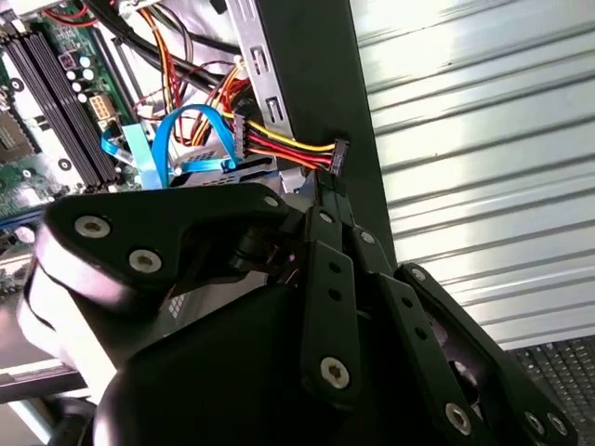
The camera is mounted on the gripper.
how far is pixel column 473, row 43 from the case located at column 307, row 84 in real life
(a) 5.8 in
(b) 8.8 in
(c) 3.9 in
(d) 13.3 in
(b) 8.8 in
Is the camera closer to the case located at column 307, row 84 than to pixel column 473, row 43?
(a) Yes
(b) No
(a) Yes
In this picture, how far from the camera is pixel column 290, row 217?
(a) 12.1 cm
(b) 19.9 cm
(a) 12.1 cm
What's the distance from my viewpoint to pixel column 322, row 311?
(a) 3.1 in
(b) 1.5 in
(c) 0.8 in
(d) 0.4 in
(a) 3.1 in
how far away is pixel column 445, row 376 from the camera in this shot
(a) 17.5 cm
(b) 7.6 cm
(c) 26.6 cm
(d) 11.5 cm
(b) 7.6 cm
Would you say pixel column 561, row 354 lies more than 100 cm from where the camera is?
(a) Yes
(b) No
(b) No
